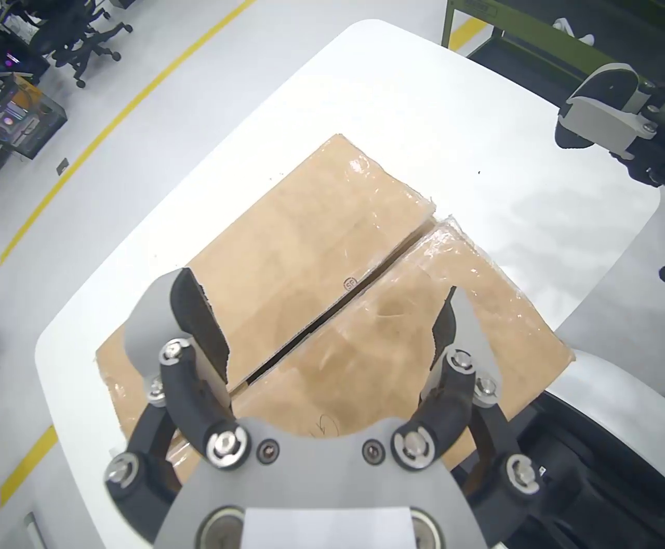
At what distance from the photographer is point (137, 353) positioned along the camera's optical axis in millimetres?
75

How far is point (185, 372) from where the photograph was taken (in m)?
0.074

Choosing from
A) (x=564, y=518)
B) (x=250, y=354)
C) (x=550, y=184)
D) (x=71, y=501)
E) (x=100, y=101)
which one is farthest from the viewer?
(x=100, y=101)

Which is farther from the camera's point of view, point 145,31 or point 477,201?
point 145,31

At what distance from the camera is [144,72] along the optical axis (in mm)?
1665

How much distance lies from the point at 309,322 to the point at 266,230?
87 millimetres

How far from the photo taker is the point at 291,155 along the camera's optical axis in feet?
1.404

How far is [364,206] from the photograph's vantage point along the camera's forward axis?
19.3 cm

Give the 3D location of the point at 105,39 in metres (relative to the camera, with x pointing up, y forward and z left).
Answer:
(1.989, 1.825, 1.832)

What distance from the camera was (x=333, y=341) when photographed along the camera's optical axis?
5.84 inches

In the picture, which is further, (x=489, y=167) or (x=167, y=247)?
(x=167, y=247)

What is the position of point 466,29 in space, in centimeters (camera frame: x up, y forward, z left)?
(127.1, 116.7, -74.2)

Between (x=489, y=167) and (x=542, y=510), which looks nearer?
(x=489, y=167)

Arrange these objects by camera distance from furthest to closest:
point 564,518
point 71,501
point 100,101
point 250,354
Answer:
1. point 100,101
2. point 71,501
3. point 564,518
4. point 250,354

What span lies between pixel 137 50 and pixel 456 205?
274.5 centimetres

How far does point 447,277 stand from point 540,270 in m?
0.242

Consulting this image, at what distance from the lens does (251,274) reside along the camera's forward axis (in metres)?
0.204

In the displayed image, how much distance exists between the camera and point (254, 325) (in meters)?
0.192

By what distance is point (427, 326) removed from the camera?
14.8 cm

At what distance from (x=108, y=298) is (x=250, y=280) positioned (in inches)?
16.75

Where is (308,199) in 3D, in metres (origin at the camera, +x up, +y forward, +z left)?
(0.064, 0.209, 0.012)

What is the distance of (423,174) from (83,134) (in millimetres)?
2415

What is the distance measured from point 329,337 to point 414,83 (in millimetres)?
470
